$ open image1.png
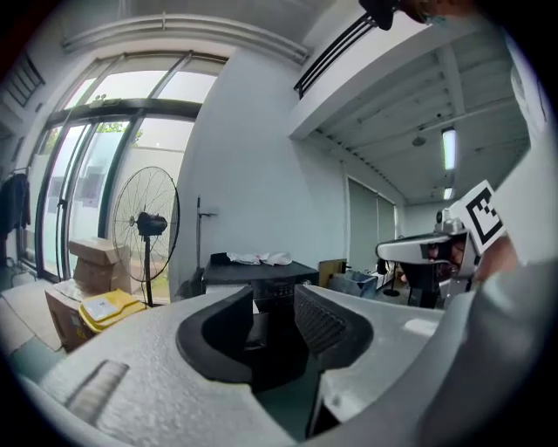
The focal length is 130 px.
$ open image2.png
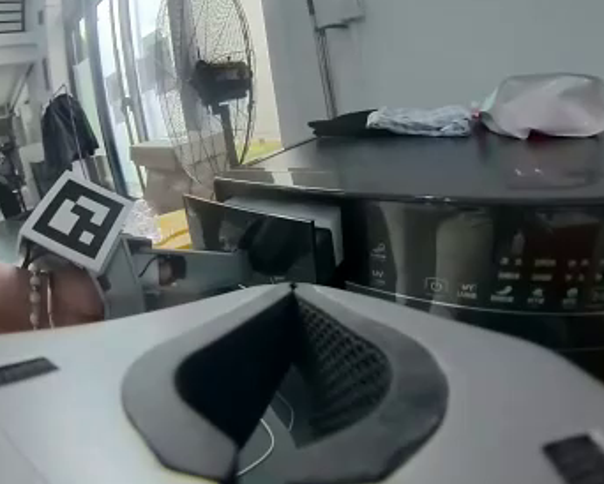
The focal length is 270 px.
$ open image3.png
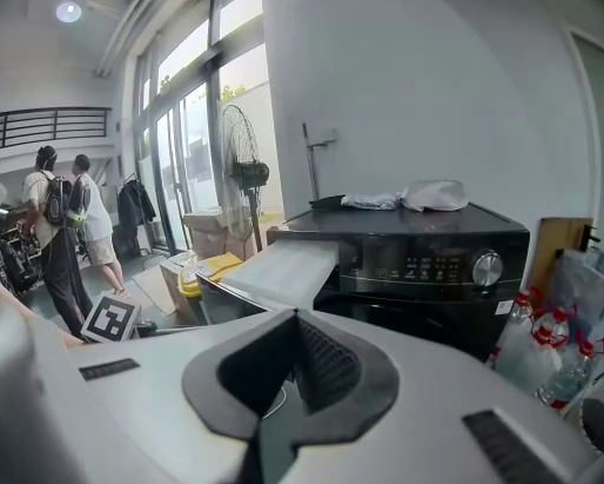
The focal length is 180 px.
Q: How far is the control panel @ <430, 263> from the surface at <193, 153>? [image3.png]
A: About 2.58 m.
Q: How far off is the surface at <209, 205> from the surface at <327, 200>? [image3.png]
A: About 1.88 m.
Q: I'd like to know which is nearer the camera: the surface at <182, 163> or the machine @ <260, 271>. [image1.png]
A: The machine @ <260, 271>.
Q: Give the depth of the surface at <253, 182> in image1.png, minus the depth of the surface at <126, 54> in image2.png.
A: -0.38 m.
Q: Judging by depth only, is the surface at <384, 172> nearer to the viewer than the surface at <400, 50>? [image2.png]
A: Yes.
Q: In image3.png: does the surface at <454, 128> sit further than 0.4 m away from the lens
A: Yes.
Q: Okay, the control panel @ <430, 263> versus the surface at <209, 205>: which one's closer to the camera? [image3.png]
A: The control panel @ <430, 263>.
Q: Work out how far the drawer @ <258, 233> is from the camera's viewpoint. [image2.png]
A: About 0.25 m.
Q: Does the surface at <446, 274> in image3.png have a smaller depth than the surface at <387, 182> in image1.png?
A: Yes.
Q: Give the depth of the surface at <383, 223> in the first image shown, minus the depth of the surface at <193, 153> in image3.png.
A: 1.27 m.
